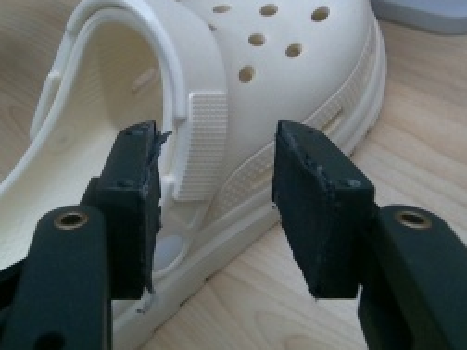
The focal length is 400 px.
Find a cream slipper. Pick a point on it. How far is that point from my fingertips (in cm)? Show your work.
Where the fingertips would meet: at (216, 156), depth ≈ 11.2 cm
Cream slipper: at (238, 58), depth ≈ 15.8 cm
Ahead = object depth - fingertip depth = 15.8 - 11.2 = 4.6 cm
Right of the fingertips ≈ 1.2 cm
Down from the fingertips ≈ -3.6 cm
Straight-line distance = √(ahead² + right² + down²) = √(4.6² + 1.2² + (-3.6)²) = 6.0 cm
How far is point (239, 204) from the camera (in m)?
0.163
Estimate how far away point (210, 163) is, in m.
0.137
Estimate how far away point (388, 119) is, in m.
0.204
